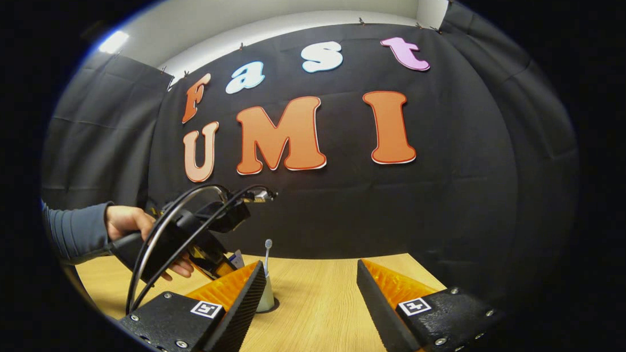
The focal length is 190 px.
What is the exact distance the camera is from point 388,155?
0.542 metres

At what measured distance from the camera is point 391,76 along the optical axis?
54.1 centimetres

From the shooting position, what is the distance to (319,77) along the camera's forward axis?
622mm

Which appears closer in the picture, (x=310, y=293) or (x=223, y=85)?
(x=310, y=293)

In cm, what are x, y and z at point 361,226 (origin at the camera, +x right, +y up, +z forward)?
(16.4, -19.1, 57.0)

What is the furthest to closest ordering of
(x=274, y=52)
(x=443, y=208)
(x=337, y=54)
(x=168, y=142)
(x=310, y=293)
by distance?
(x=168, y=142), (x=274, y=52), (x=337, y=54), (x=443, y=208), (x=310, y=293)

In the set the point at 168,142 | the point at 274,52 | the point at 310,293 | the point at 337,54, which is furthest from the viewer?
the point at 168,142

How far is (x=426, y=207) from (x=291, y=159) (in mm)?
496

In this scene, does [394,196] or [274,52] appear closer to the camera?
[394,196]

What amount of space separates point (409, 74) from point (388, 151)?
0.385 metres

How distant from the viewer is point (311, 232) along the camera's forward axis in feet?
2.014

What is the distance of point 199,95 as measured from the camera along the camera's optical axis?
820 mm

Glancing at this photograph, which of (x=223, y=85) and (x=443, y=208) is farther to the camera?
(x=223, y=85)

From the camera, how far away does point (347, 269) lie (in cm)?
49.5

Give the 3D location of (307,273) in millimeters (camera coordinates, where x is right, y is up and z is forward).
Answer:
(-16, -339, 489)

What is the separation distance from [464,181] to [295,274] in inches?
25.98

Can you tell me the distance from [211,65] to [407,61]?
43.74 inches

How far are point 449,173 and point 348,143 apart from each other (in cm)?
37.0

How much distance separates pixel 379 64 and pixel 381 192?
22.21 inches

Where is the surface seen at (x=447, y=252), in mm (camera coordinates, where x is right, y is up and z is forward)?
(496, -305, 471)

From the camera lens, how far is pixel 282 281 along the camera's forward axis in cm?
42.9

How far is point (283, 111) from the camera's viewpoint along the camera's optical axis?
2.118ft

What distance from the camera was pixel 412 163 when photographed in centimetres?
52.1
